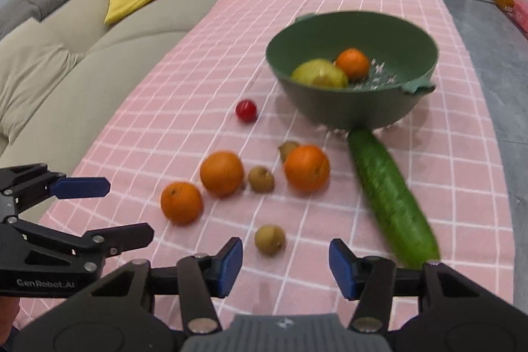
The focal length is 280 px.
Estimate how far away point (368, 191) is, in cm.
23.2
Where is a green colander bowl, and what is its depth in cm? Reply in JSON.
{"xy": [407, 51], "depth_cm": 31.4}
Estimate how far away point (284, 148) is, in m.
0.281
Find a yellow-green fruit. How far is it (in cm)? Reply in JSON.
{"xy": [320, 73], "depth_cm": 28.9}
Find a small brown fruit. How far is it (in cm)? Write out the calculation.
Location: (262, 181)
Edges: (248, 179), (274, 179)
Size in the image = 274 - 248 = 26 px
Real size: about 2.6 cm
Depth = focal length * real size / size in the image = 280 * 2.6 / 26 = 28.0 cm
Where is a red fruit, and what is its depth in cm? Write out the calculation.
Location: (245, 108)
Edges: (246, 99), (246, 122)
Size in the image = 122 - 99 = 23 px
Real size: about 2.9 cm
Depth = focal length * real size / size in the image = 280 * 2.9 / 23 = 35.3 cm
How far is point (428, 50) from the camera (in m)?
0.271
